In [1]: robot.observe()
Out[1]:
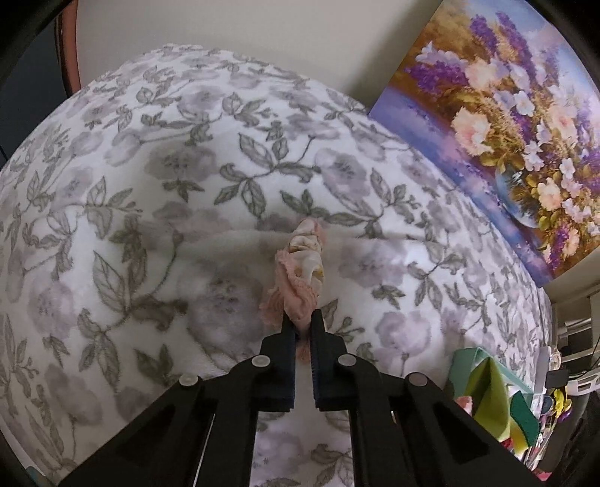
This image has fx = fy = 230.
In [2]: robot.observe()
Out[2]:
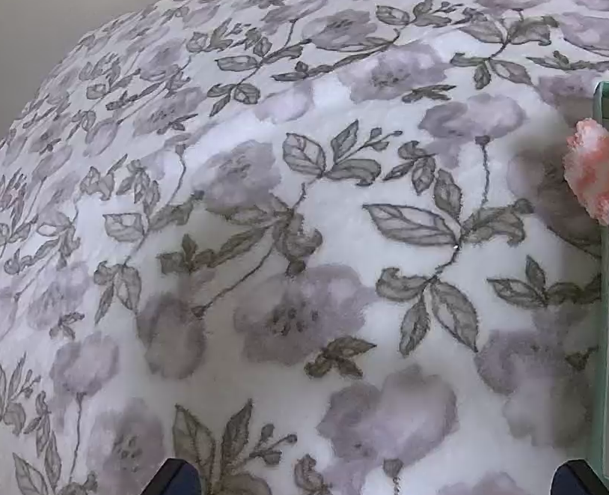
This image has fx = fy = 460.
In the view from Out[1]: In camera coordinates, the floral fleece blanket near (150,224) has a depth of 147mm.
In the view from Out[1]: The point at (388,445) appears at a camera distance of 40mm.
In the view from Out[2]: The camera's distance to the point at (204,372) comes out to 242mm.
